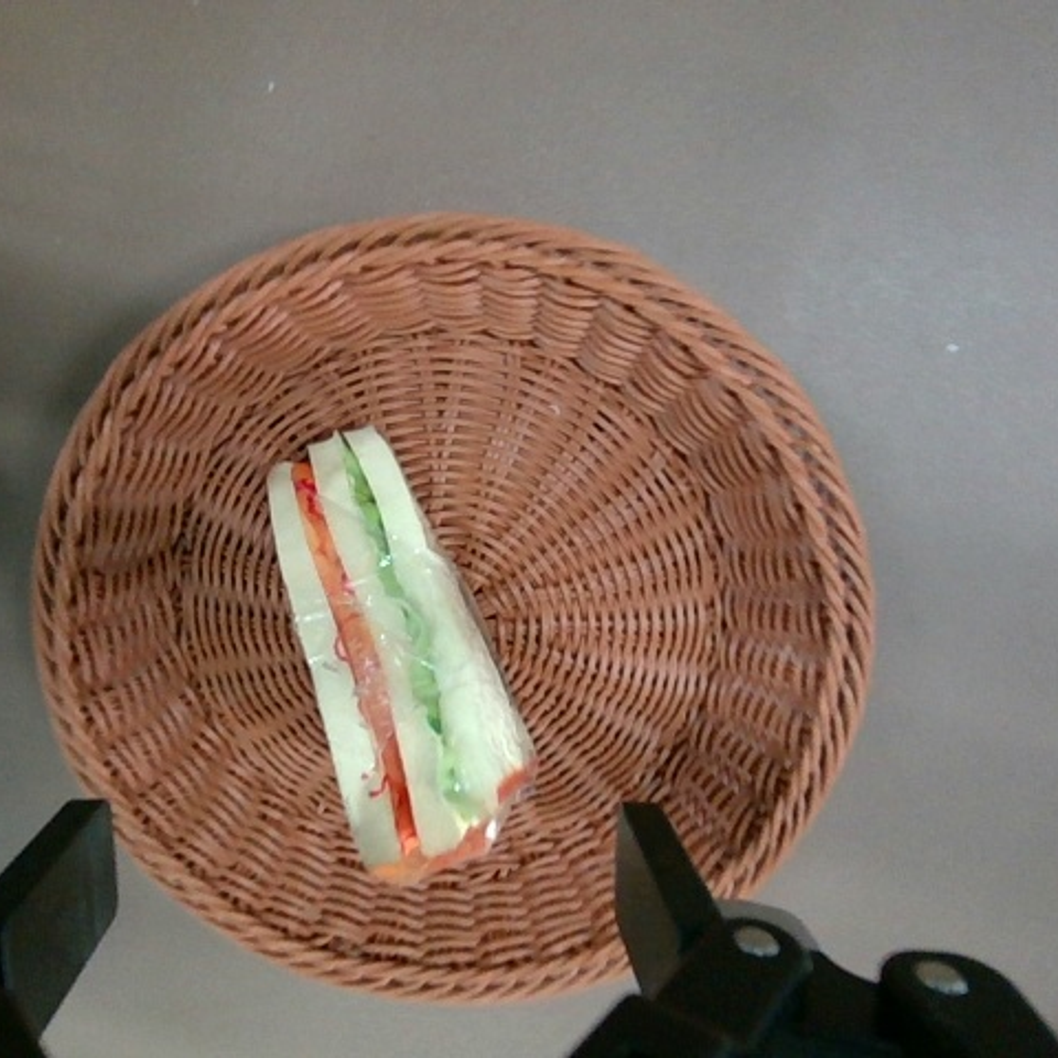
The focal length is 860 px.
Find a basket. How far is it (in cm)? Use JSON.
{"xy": [673, 439], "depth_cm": 31.3}
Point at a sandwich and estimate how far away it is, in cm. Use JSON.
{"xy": [395, 649], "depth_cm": 26.1}
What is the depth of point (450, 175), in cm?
30.9
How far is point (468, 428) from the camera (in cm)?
31.8
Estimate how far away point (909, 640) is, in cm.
34.3
